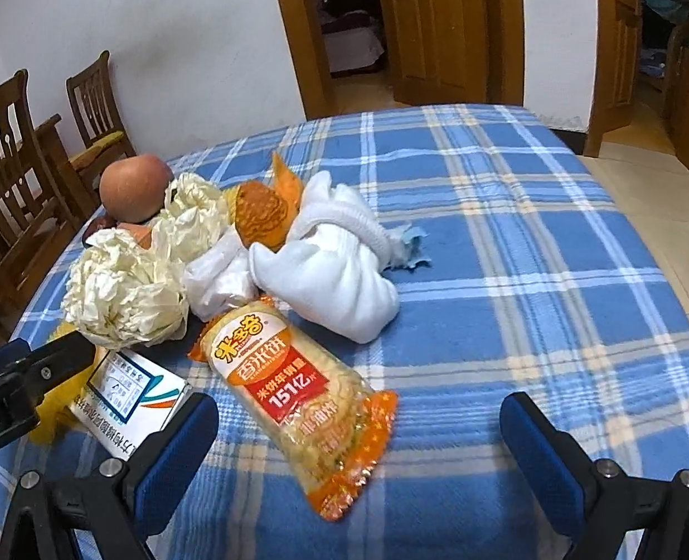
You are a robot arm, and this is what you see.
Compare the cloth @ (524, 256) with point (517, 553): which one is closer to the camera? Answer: Point (517, 553).
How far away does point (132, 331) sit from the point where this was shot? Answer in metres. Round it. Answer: 0.13 m.
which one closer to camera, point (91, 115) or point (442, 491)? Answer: Point (442, 491).
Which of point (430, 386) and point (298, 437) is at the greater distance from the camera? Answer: Point (430, 386).
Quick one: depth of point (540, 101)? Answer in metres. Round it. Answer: 1.17 m.
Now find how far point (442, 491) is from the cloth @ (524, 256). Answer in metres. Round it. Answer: 0.13 m.
